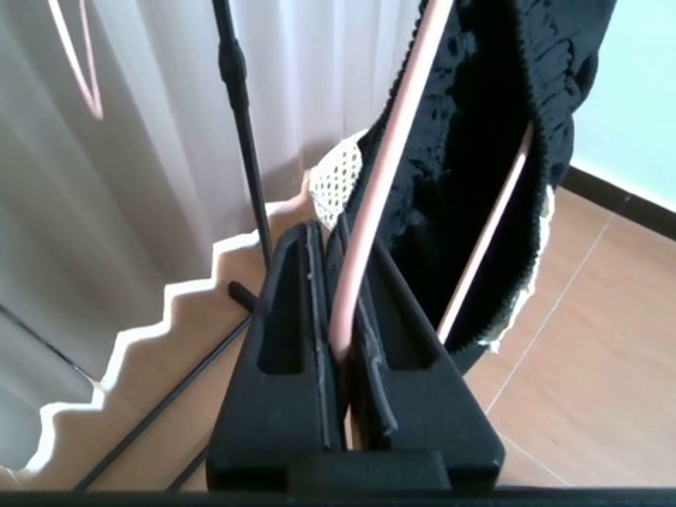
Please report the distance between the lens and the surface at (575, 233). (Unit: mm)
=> 1514 millimetres from the camera.
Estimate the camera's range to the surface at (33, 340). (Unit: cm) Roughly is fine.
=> It's roughly 94 centimetres from the lens.
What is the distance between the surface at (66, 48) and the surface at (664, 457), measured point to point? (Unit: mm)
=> About 1488 millimetres.
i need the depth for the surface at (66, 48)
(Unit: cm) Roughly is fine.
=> 69 centimetres.
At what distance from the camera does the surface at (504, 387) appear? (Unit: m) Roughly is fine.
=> Its depth is about 1.22 metres.
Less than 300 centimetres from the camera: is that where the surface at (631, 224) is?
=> Yes
